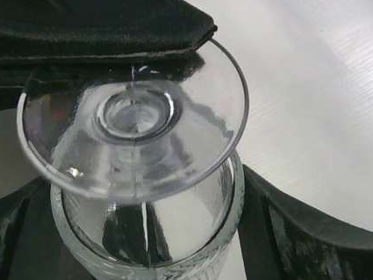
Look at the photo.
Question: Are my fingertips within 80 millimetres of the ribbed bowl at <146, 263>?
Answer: Yes.

